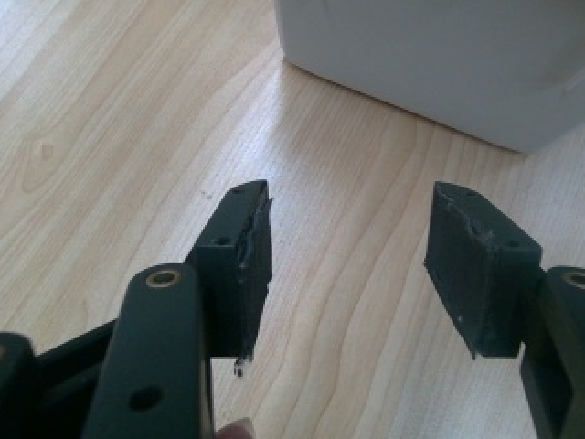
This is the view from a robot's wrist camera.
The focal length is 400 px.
Operator: If you measured straight from pixel 509,203 to pixel 61,277 with a ruler, what would you get? (in inches) Tell me briefly.
Robot: The Euclidean distance from pixel 509,203 to pixel 61,277 measures 9 inches.
Operator: Let me know the depth of pixel 169,205. (in inches) Tell me briefly.
Robot: From where the picture was taken, pixel 169,205 is about 8 inches away.
Operator: Could you estimate how far pixel 61,277 is from the camera? (in inches) Tell me briefly.
Robot: Pixel 61,277 appears at a camera distance of 8 inches.
Operator: Quick one: how much further out is pixel 180,150 than pixel 46,386? (in inches) Tell me briefly.
Robot: Compared with pixel 46,386, pixel 180,150 is farther from the lens by 6 inches.
Operator: How far is pixel 532,50 from where the picture was taken? (in inches) Tell me briefly.
Robot: The range from the camera to pixel 532,50 is 5 inches.
